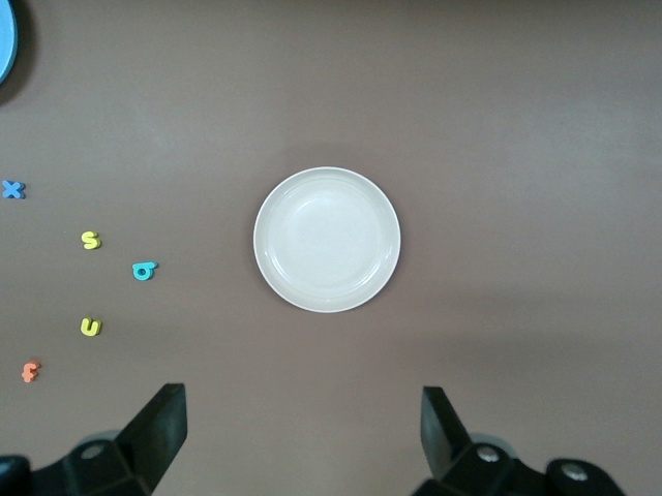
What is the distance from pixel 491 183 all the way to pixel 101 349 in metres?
0.615

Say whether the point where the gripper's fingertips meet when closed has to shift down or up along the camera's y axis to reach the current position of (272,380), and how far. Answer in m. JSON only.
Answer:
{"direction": "down", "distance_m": 0.135}

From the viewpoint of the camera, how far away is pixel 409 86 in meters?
0.539

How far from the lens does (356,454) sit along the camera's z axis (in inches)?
23.76

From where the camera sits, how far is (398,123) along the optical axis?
21.46 inches

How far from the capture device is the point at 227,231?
22.30 inches

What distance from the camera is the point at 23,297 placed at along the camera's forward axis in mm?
582

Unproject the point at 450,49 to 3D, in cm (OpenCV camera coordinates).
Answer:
(15.7, -26.9, 53.3)

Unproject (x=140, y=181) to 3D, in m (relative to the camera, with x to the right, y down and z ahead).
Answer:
(-0.271, -0.096, 0.558)

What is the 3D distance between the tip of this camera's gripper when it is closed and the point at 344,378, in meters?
0.446

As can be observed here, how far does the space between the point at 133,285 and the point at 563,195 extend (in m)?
0.623

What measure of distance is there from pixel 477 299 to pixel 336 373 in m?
0.231

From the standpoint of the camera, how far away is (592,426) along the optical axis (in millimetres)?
592

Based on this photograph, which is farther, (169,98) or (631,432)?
(631,432)

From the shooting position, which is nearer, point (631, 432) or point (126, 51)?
point (126, 51)

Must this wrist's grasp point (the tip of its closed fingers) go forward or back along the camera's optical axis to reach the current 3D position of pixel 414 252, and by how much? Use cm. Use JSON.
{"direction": "forward", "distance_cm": 40.2}

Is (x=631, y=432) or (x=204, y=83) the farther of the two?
(x=631, y=432)

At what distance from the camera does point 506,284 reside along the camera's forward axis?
1.868 feet

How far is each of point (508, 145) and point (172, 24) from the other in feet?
1.590

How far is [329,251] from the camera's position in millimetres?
562

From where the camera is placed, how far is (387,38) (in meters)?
0.532

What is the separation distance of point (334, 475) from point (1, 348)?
536 millimetres

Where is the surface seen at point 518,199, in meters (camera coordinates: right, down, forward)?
(0.258, -0.069, 0.555)

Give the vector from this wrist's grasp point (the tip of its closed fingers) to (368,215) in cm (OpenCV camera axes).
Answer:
(5.9, -10.7, 38.9)

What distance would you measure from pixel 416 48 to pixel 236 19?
244 mm
